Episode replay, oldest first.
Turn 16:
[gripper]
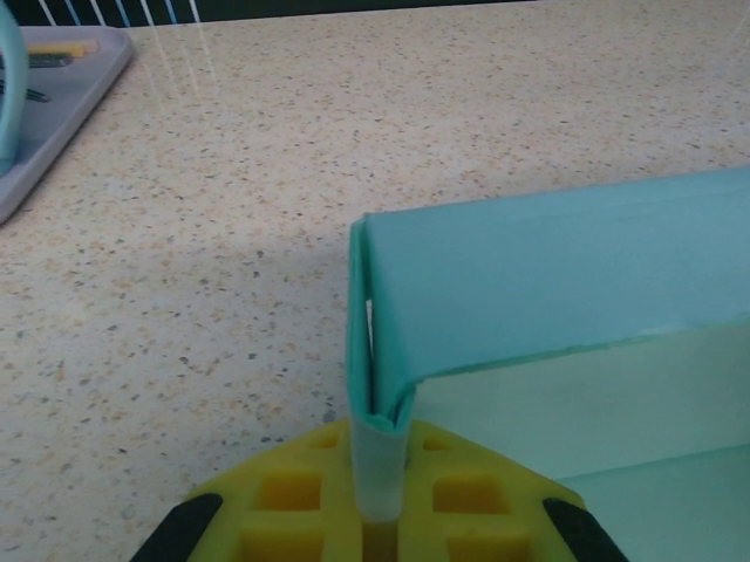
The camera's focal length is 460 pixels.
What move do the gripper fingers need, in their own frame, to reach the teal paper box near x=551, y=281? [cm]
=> right by 2.2; up by 4.6; back by 1.5
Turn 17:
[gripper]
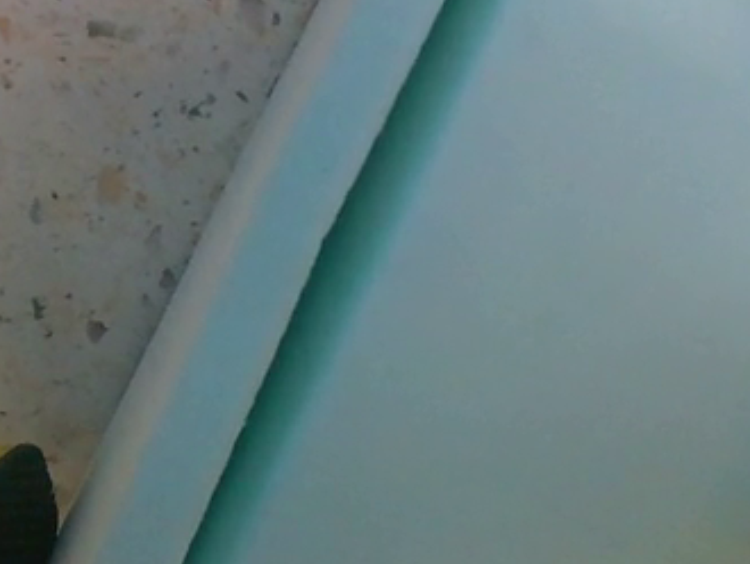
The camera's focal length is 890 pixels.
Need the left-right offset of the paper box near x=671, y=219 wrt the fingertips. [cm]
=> right by 2.1
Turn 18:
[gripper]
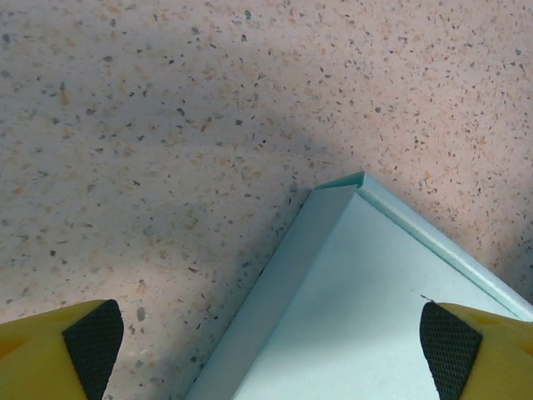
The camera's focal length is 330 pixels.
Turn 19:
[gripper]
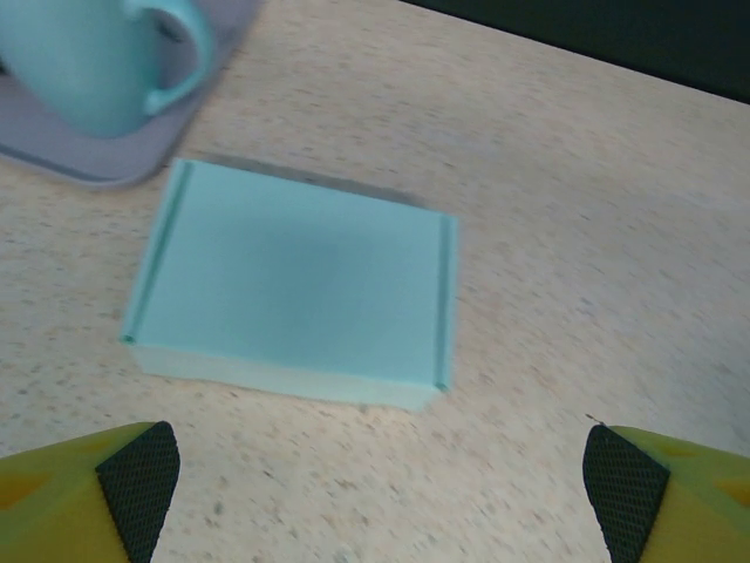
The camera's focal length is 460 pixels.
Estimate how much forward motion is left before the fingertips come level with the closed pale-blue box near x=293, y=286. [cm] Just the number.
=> 13.0
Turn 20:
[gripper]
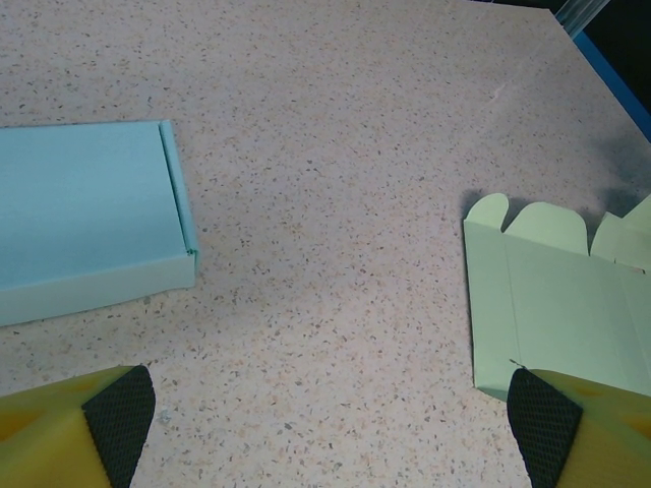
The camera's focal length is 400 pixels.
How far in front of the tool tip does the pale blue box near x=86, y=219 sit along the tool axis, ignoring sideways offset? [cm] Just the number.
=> 13.2
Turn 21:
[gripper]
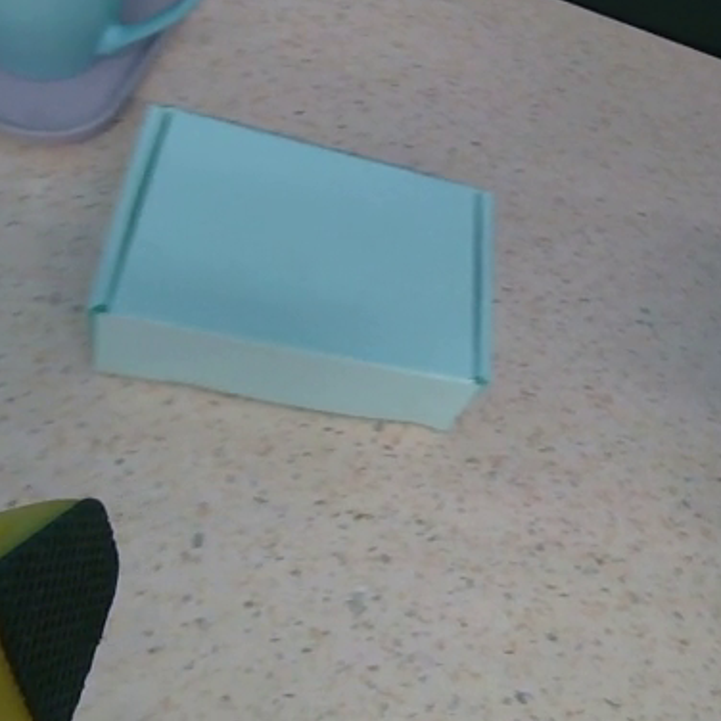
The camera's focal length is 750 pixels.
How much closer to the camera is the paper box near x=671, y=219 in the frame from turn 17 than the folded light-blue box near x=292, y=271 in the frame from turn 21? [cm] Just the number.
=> 21.1
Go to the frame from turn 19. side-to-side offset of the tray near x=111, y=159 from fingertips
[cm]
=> left by 16.3
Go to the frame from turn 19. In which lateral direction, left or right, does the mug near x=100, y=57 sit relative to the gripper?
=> left
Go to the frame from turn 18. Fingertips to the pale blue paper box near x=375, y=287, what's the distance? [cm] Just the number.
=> 4.9
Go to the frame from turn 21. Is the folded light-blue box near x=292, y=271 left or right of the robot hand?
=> left
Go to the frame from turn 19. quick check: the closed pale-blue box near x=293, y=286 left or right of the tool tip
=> left
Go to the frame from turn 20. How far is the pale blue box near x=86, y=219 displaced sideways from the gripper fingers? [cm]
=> left by 13.7
